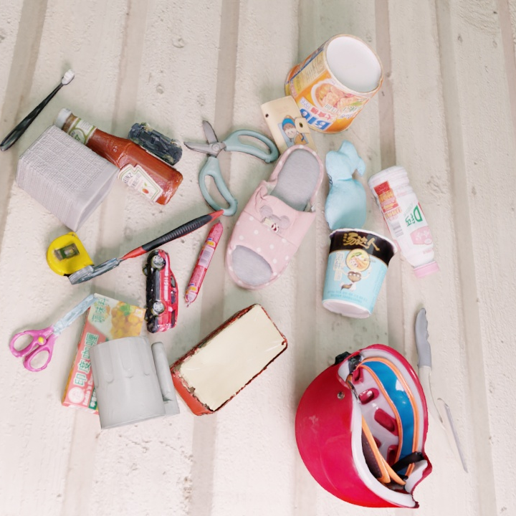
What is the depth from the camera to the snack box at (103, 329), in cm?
89.5
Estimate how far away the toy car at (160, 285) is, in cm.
94.2
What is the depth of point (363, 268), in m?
0.99
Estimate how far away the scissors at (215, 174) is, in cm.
107.8
